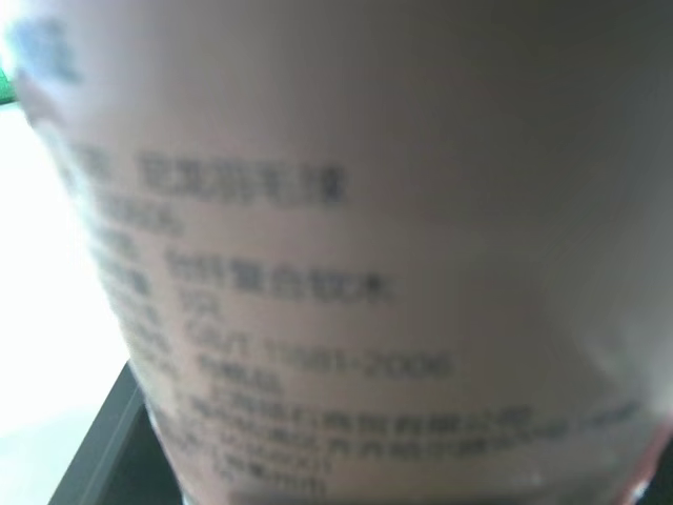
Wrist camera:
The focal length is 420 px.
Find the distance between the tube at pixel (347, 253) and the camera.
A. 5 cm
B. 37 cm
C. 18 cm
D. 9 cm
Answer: A
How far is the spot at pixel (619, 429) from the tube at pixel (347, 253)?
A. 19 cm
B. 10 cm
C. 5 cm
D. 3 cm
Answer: C
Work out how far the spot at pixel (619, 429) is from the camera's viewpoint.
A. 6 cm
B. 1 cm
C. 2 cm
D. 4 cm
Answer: A
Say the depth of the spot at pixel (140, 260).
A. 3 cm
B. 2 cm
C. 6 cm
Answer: C
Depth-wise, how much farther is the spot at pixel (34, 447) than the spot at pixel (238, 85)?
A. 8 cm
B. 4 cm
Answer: A
